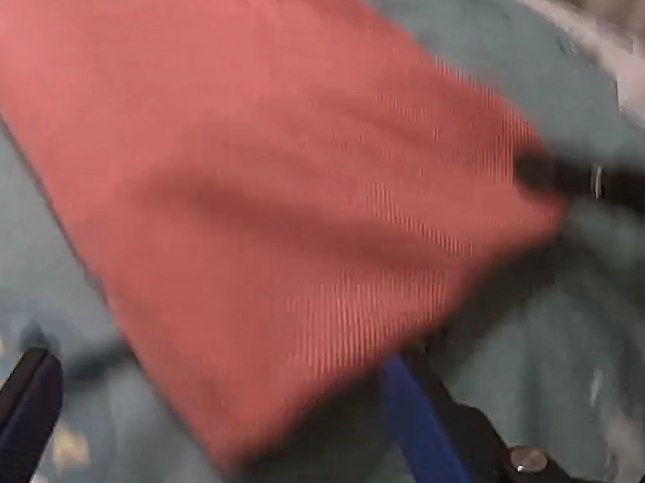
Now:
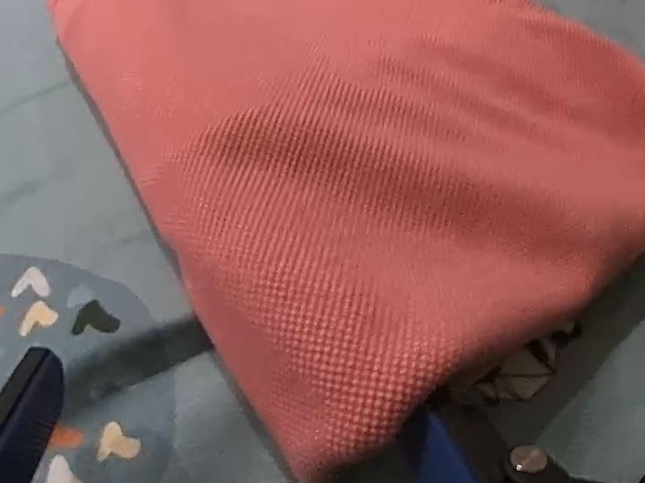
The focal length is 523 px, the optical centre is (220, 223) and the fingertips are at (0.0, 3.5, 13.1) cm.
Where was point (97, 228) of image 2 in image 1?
[29, 257]
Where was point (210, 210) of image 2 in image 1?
[131, 241]
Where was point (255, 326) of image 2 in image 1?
[175, 343]
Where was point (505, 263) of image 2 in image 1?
[383, 284]
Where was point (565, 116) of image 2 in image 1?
[437, 155]
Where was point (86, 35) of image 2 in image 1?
[6, 70]
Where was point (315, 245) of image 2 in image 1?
[224, 272]
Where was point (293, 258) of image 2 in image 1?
[205, 284]
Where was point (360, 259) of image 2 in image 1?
[262, 284]
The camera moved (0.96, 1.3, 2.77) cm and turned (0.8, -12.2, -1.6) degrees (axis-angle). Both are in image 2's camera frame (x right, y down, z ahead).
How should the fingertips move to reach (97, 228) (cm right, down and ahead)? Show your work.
Match in image 1: (29, 257)
Lens distortion: too large to triangulate
Depth: about 17.1 cm
Right of the camera = (x - centre x) * depth / focal length = (97 - 220) * 17.1 / 523 = -4.0 cm
Down from the camera = (y - centre y) * depth / focal length = (228 - 223) * 17.1 / 523 = 0.2 cm
Offset = (right, down, depth) - fingertips = (-4.0, 0.2, 17.1) - (0.0, 3.5, 13.1) = (-4.0, -3.3, 4.0) cm
Would the fingertips close on that exact spot? no
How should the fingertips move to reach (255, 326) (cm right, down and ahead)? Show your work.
Match in image 1: (175, 343)
Lens distortion: small
Without the rotation = (175, 343) rotated by (-0.8, 12.2, 1.6) degrees = (283, 351)
Shift in x = 283 - 255 = 28 px
Pixels from centre = 283 - 220 = 63 px
Depth = (focal length * move right - pixels from centre * move ahead) / shift = (523 * 0.96 - 63 * 2.77) / 28 = (502.08 - 174.51) / 28 = 327.57 / 28 = 11.7 cm
Right of the camera = (x - centre x) * depth / focal length = (255 - 220) * 11.7 / 523 = 0.8 cm
Down from the camera = (y - centre y) * depth / focal length = (326 - 223) * 11.7 / 523 = 2.3 cm
Offset = (right, down, depth) - fingertips = (0.8, 2.3, 11.7) - (0.0, 3.5, 13.1) = (0.8, -1.2, -1.4) cm
Would the fingertips close on that exact spot? maybe
